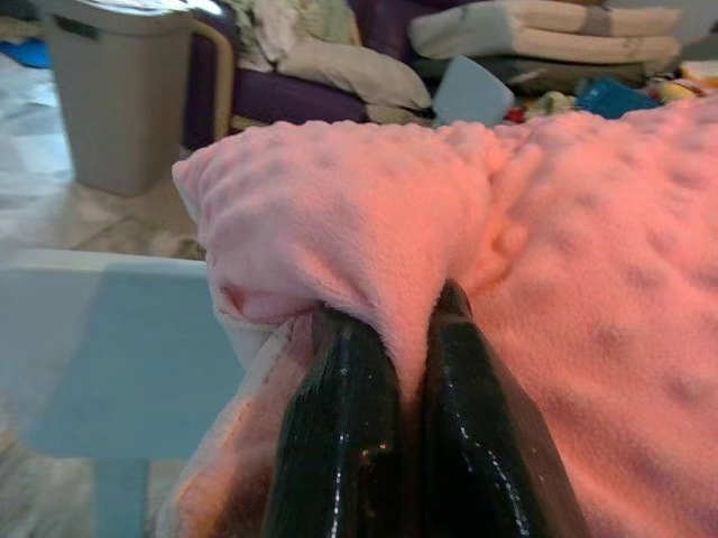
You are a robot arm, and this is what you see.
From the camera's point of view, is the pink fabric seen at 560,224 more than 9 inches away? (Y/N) N
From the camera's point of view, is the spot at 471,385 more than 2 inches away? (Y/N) Y
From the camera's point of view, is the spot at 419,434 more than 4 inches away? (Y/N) N
